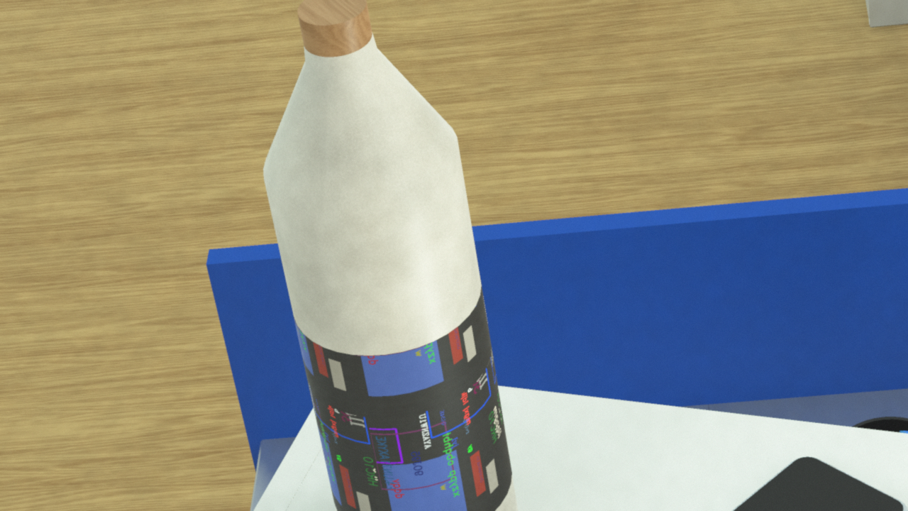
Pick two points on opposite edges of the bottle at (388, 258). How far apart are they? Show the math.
Real size ≈ 8.6 cm
Edge pixels: (285, 276), (474, 245)
Size in the image = √((474 − 285)² + (276 − 245)²) = 192 px
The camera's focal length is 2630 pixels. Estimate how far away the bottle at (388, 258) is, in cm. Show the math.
Distance from the camera = focal length × real size ÷ size in the image = 2630 × 8.6 ÷ 192 = 117.8 cm
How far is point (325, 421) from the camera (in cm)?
122.8
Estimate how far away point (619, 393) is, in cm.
210.3
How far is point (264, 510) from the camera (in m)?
1.344
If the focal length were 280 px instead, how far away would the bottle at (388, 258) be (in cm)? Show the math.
Distance from the camera = focal length × real size ÷ size in the image = 280 × 8.6 ÷ 192 = 12.5 cm
